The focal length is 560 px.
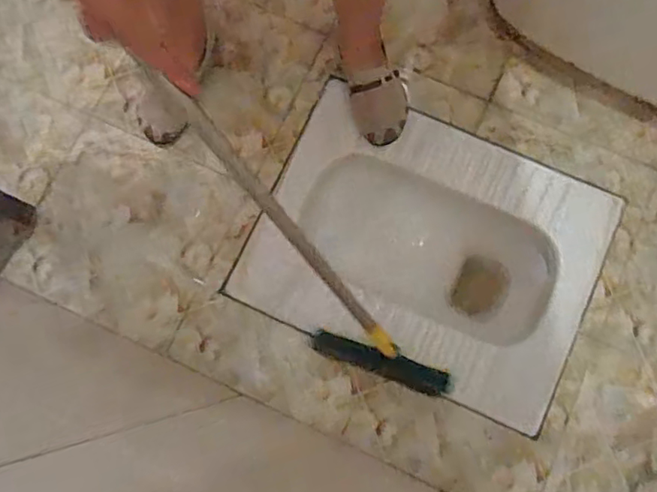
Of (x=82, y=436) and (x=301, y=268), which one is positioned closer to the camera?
(x=82, y=436)

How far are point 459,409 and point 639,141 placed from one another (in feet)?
1.733

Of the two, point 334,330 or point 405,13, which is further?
point 405,13

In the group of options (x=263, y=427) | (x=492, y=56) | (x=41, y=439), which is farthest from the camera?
(x=492, y=56)

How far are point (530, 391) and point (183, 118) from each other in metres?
0.712

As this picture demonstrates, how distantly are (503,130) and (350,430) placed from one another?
0.551m

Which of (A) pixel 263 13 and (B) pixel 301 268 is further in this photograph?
(A) pixel 263 13

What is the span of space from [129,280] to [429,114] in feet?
1.873

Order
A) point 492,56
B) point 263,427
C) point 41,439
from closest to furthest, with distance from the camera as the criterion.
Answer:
1. point 41,439
2. point 263,427
3. point 492,56

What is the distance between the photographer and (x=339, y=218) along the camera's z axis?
0.931 metres

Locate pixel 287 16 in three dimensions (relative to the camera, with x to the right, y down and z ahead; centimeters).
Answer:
(-7.4, -41.6, 102.3)

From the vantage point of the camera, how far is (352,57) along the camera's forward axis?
3.062 feet

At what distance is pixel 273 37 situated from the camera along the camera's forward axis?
1.014 metres

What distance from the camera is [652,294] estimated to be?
0.874m

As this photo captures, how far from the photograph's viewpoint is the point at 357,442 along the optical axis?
2.801 feet

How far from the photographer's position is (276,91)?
0.986 metres

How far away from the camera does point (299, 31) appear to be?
3.338ft

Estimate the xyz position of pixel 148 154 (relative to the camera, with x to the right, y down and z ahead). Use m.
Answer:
(-0.303, -0.155, 0.964)

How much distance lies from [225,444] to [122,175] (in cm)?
47.2

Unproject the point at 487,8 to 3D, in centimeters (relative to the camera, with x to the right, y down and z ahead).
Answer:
(28.4, -42.3, 99.4)

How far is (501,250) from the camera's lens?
1.026 m

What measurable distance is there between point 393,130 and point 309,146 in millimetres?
144

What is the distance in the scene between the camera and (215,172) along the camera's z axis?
94.2 centimetres
